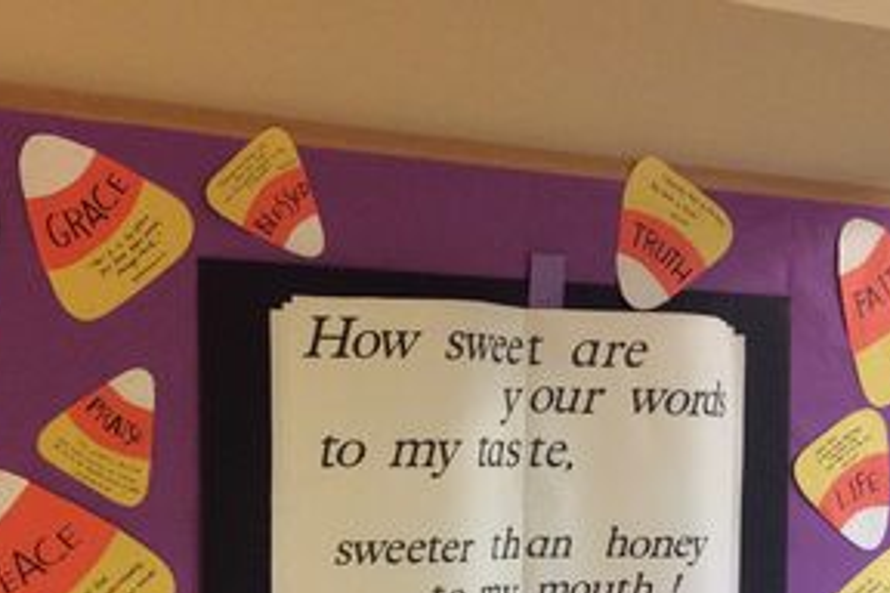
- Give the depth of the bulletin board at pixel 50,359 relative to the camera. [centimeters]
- 298.8 centimeters
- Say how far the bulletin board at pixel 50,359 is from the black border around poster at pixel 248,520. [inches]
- 15.5 inches
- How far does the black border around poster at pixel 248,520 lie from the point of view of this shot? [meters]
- 3.123 meters
